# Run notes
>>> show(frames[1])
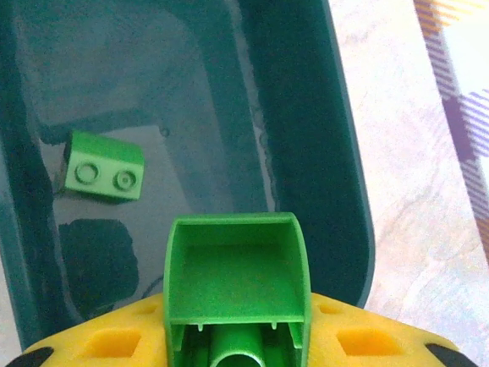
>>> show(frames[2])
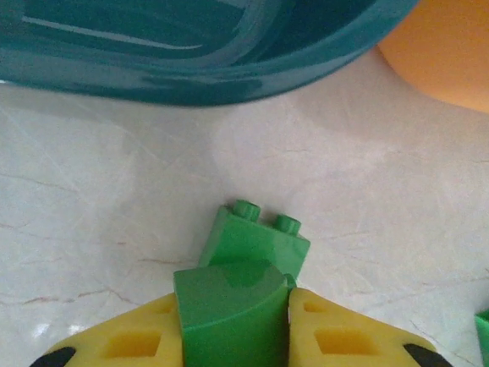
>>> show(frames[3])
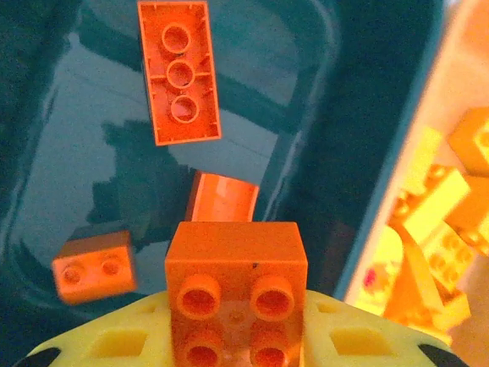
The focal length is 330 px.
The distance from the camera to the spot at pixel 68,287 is 5.7 in.
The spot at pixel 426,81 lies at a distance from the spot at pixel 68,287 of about 7.1 in.
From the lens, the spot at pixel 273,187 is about 7.8 in away.
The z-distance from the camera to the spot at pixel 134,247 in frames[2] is 4.6 in.
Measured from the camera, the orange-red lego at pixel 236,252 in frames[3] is 3.1 in away.
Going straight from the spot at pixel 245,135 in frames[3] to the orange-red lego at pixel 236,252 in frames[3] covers 4.7 in.
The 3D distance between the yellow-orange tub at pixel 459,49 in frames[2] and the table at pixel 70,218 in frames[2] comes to 5.0 in.
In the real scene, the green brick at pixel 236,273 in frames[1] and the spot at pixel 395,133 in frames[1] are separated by 11.5 in, point to point.
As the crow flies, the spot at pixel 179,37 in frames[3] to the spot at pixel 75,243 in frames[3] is 4.4 in.
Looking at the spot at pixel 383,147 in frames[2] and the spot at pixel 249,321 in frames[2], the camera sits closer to the spot at pixel 249,321 in frames[2].
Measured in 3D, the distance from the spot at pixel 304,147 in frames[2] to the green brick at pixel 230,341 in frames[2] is 3.0 in.
